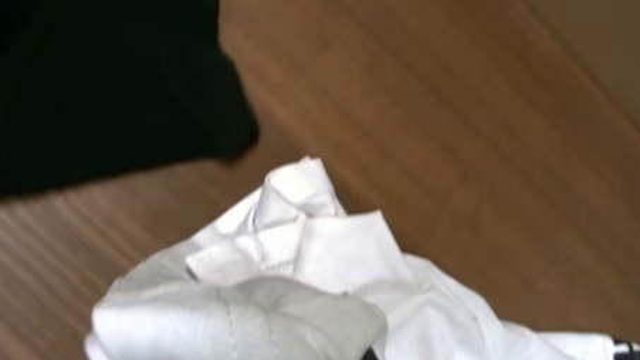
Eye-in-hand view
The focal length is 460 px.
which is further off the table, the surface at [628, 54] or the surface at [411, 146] the surface at [628, 54]
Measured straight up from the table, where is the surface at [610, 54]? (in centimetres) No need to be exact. about 3cm
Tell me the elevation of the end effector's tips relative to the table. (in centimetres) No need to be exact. about 20cm
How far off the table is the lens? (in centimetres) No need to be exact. about 29cm
